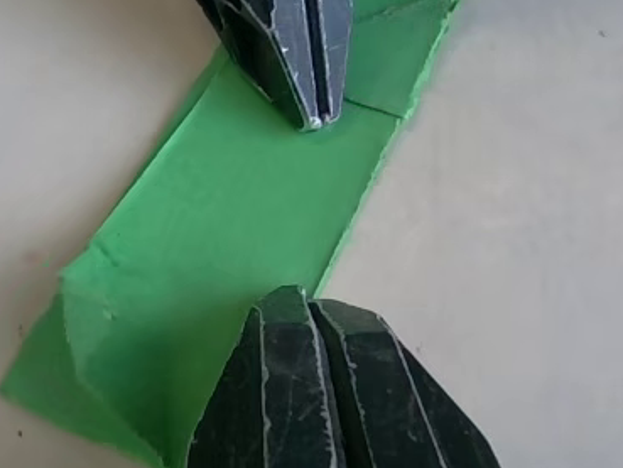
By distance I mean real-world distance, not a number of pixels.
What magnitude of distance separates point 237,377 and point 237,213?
0.047m

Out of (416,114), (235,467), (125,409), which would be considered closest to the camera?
(235,467)

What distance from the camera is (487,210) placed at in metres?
0.115

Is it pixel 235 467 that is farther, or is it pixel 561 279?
pixel 561 279

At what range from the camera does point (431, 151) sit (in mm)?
120

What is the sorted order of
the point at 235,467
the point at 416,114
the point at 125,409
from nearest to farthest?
the point at 235,467
the point at 125,409
the point at 416,114

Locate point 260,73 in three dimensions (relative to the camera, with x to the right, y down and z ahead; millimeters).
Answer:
(-9, -28, 114)

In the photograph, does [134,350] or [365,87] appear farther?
[365,87]

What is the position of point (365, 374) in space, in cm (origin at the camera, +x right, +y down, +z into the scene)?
(0.6, 1.5, 7.3)

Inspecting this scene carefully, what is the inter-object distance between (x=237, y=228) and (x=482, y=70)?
5.6 cm

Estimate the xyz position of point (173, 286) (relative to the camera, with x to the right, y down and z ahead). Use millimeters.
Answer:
(-23, 9, 107)

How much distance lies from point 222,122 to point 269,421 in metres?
0.070

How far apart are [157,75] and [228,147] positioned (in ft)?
0.075

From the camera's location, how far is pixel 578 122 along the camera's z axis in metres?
0.124

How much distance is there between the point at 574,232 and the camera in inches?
4.49

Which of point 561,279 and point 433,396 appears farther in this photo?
point 561,279

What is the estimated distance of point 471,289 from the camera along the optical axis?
109 mm

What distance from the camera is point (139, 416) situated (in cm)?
9.6

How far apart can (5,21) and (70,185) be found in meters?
0.043

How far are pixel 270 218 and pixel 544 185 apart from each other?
4.8 cm

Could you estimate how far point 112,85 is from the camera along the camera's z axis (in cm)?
12.6

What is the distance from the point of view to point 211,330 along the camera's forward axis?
0.105 meters

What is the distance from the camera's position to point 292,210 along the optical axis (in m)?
0.115
